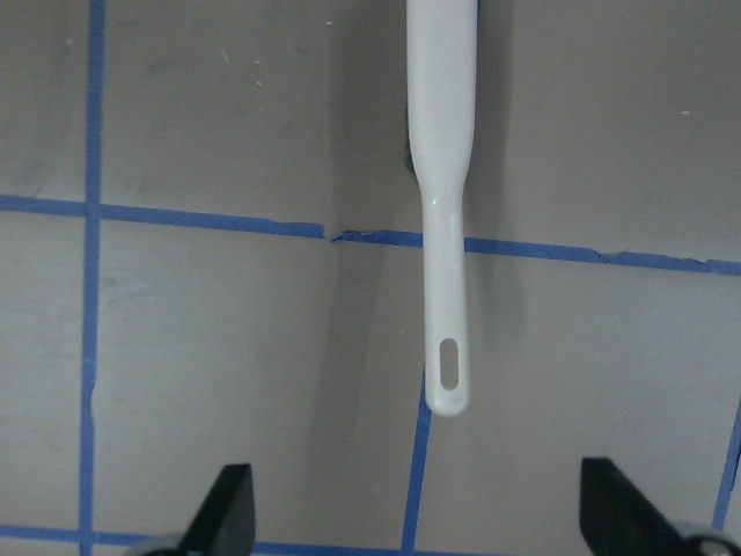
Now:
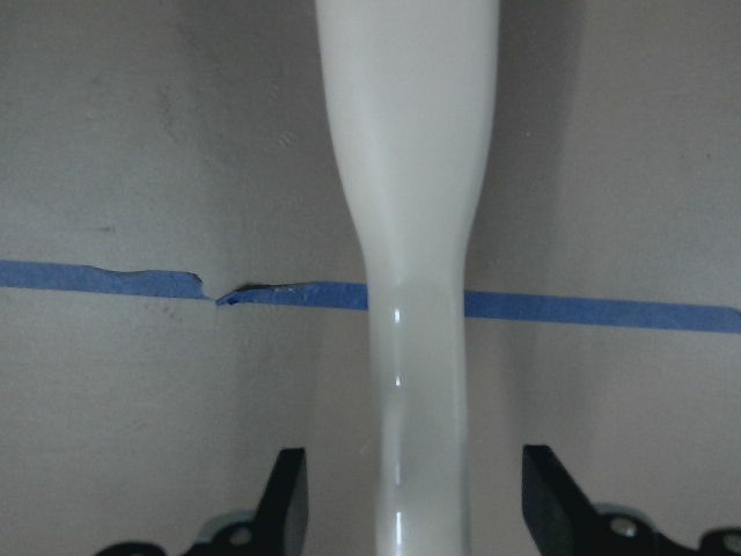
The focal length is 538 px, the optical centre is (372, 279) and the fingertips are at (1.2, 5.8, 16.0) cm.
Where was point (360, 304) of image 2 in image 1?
[405, 242]
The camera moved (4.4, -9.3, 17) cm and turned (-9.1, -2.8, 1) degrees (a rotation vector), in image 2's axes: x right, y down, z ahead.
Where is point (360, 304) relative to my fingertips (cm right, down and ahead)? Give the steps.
In image 1: (405, 242)
Lens distortion: small
Without the rotation = (405, 242) rotated by (9.1, 2.8, -1) degrees = (431, 153)
Disparity in y = 153 - 304 = -151 px
Pixels from centre = 153 - 279 = -126 px
Depth = (focal length * move down - pixels from centre * move ahead) / disparity = (538 * (-9.3) - (-126) * 17) / (-151) = (-5003.4 - (-2142)) / (-151) = -2861.4 / (-151) = 18.9 cm
Right of the camera = (x - centre x) * depth / focal length = (360 - 372) * 18.9 / 538 = -0.4 cm
Down from the camera = (y - centre y) * depth / focal length = (304 - 279) * 18.9 / 538 = 0.9 cm
Offset = (right, down, depth) - fingertips = (-0.4, 0.9, 18.9) - (1.2, 5.8, 16.0) = (-1.6, -4.9, 2.9) cm
Would the fingertips close on that exact spot? no
